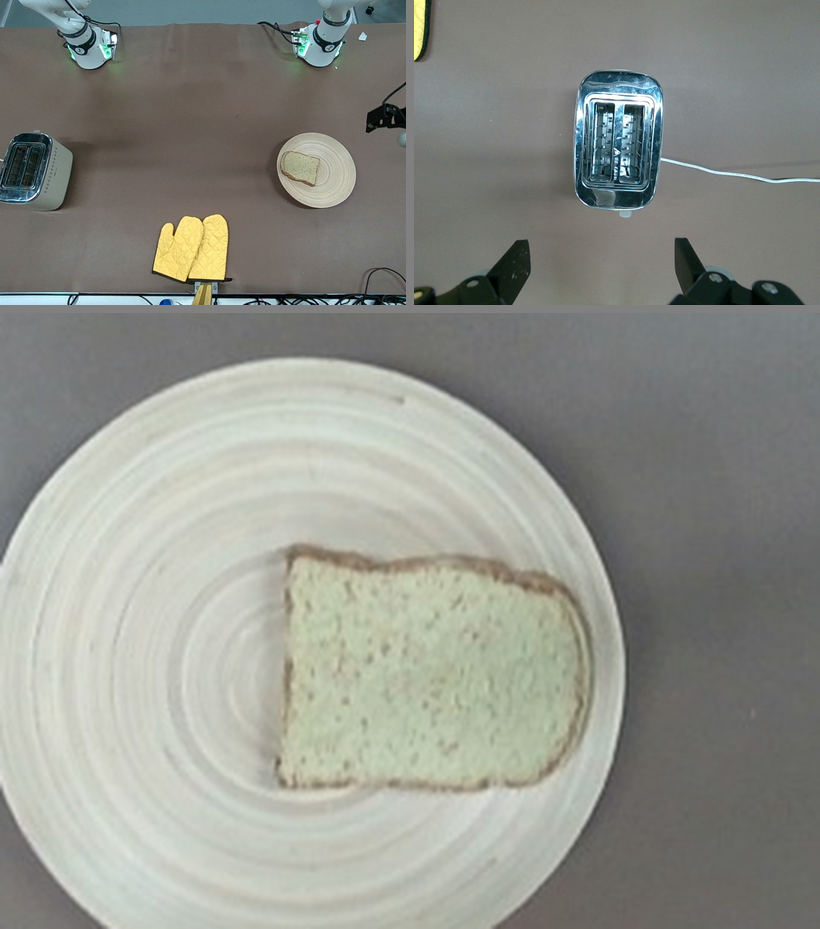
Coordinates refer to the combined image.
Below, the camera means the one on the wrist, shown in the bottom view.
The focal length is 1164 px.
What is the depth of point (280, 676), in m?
0.576
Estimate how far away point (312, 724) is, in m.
0.564
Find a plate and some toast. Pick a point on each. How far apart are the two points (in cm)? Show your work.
Plate: at (136, 709), depth ≈ 57.4 cm
Toast: at (432, 670), depth ≈ 55.1 cm
Gap across the image ≈ 14.4 cm
Depth gap = 57.4 − 55.1 = 2.3 cm
Total distance = √(gap across the image² + depth gap²) = √(14.4² + 2.3²) = 14.6 cm
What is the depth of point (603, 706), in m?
0.548
